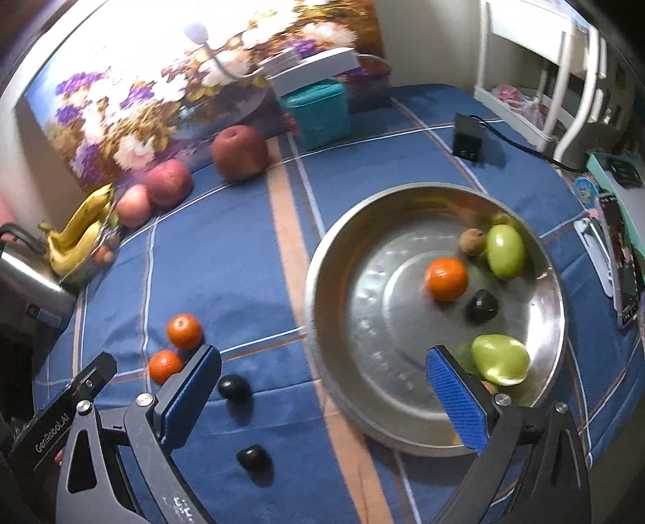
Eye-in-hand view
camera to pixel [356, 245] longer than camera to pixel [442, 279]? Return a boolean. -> true
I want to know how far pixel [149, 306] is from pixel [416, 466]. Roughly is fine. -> The 3D distance between pixel [149, 306] and pixel [416, 466] comes to 34 cm.
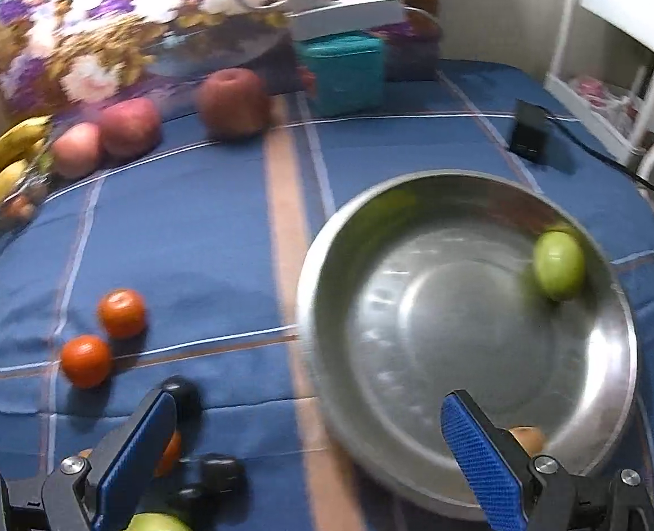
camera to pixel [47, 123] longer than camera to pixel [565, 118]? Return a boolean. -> false
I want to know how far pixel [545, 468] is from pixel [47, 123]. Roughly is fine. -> The 3D distance between pixel [545, 468] and pixel [47, 123] comes to 50 cm.
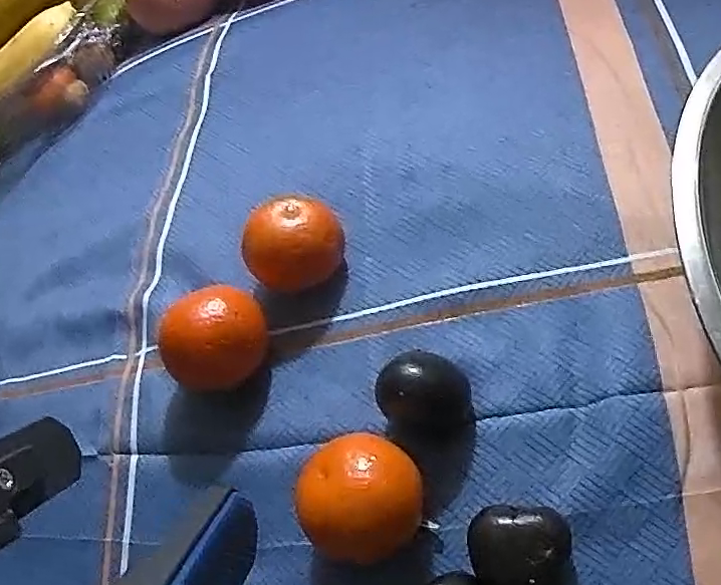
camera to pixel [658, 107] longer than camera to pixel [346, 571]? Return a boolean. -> true
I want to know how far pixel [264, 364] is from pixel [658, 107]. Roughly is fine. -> The 3D distance between pixel [264, 364] and pixel [658, 107] comes to 18 cm.
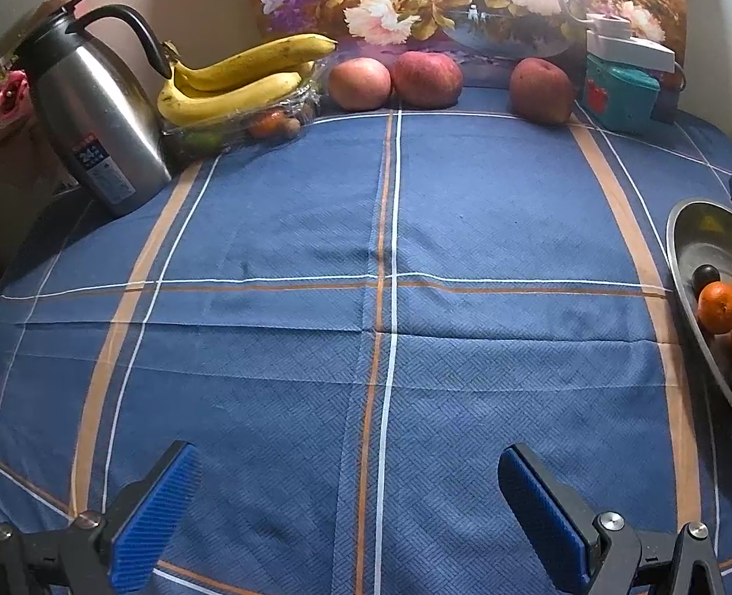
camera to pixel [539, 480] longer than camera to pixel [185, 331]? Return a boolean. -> false
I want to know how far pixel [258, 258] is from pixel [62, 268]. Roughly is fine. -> The 3D distance between pixel [258, 258] and pixel [62, 268] comes to 30 cm.
